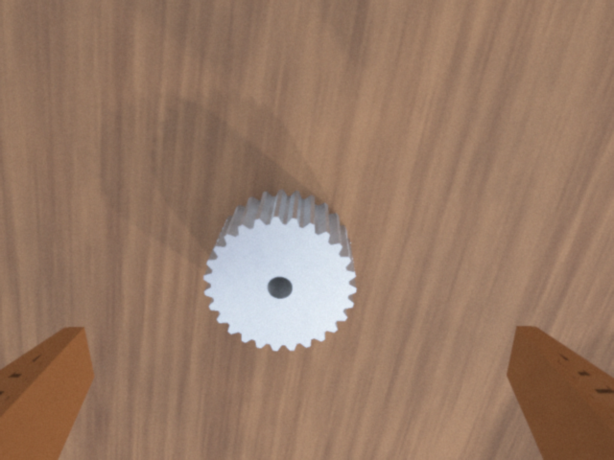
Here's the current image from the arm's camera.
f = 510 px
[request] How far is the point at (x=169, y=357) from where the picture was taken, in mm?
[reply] ~179 mm
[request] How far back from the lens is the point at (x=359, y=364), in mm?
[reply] ~178 mm
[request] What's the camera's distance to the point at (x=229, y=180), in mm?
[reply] ~153 mm
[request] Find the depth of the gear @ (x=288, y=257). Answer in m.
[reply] ~0.137 m
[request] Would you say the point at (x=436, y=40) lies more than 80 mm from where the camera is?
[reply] yep
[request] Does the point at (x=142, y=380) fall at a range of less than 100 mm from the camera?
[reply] nope
